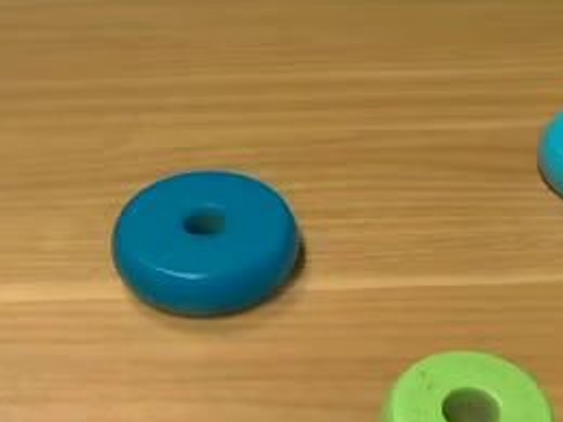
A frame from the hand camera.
> Would you say the surface at <204, 16> or the surface at <35, 336> is farther from the camera? Return JSON.
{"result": "surface at <204, 16>"}
> Would you say the surface at <217, 353> or the surface at <126, 135> is farther from the camera? Return JSON.
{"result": "surface at <126, 135>"}
> Would you say the surface at <267, 301> or the surface at <128, 87> is farther from the camera? Return JSON.
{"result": "surface at <128, 87>"}
> Now find how far the surface at <267, 301> is from the surface at <204, 16>. Use m. Return JSON.
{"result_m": 0.235}
> Along the viewing direction, how far away is the surface at <289, 371>, in m? Return JSON.
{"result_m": 0.280}
